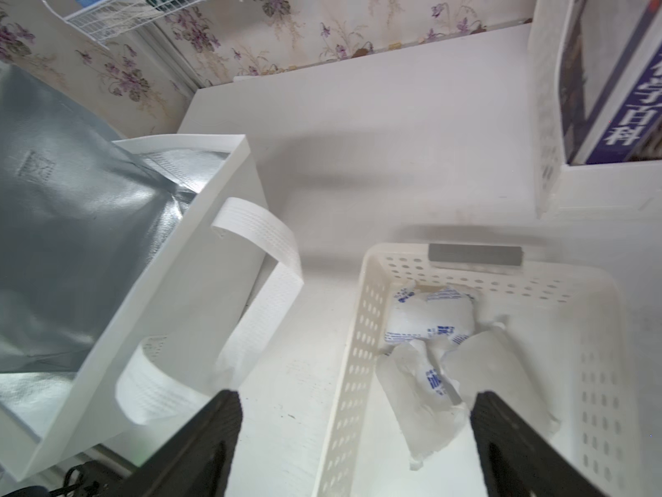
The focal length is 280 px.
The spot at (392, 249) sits 28.1 centimetres from the camera.
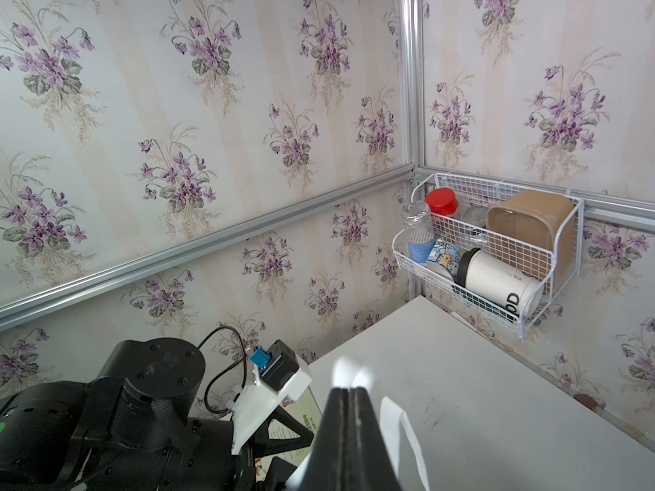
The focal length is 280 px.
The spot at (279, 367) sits 26.9 centimetres from the camera.
